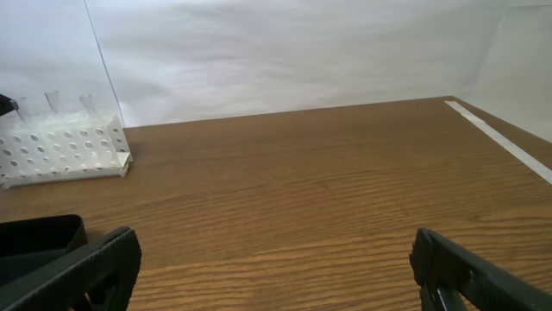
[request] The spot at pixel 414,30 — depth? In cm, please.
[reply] Roughly 59.4 centimetres
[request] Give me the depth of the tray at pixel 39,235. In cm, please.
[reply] Roughly 30.8 centimetres
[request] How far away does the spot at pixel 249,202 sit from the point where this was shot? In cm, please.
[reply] Roughly 38.2 centimetres
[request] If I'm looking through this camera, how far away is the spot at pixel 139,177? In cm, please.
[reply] Roughly 44.1 centimetres
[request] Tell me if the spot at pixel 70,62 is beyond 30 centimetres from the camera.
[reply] Yes
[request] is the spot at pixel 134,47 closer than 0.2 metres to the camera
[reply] No
